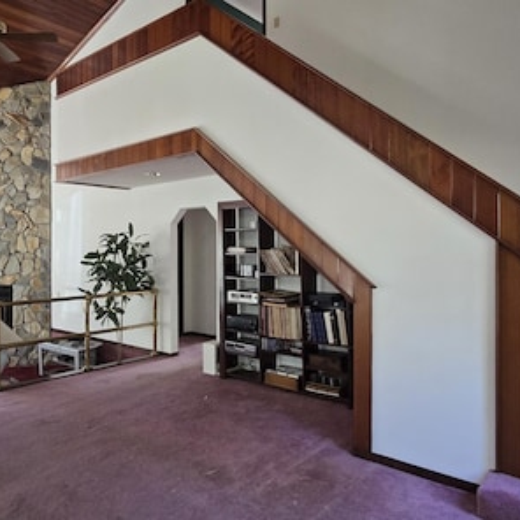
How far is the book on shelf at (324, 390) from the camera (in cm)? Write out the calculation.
Endpoints: (304, 387), (340, 394)
Real span ≈ 34.6 cm
Span in the image = sqrt((340 - 304)^2 + (394 - 387)^2) = 37 px
Focal length ≈ 490 px
Distance from the camera = focal length * real span / span in the image = 490 * 34.6 / 37 = 458.2 cm
